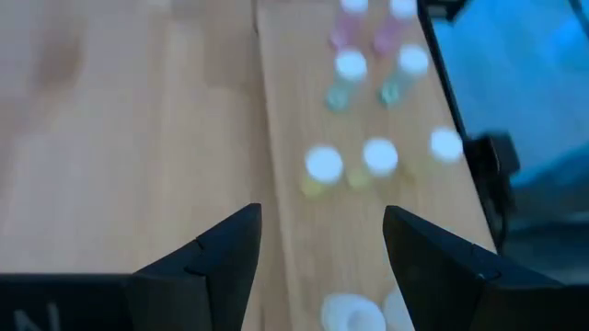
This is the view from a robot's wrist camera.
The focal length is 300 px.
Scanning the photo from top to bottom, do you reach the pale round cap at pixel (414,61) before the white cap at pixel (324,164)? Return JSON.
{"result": "yes"}
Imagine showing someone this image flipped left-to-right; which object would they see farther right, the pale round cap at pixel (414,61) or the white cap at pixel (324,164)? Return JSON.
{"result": "the white cap"}
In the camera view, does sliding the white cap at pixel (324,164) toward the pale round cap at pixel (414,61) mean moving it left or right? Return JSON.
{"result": "right"}
